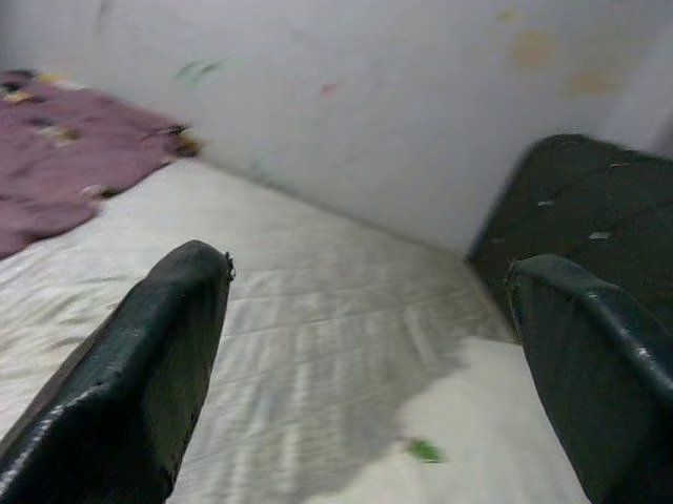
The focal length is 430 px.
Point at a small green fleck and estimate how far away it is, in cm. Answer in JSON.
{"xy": [422, 448], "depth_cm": 48.4}
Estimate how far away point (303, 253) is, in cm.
111.8
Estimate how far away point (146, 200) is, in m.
1.05
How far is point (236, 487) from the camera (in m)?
0.50
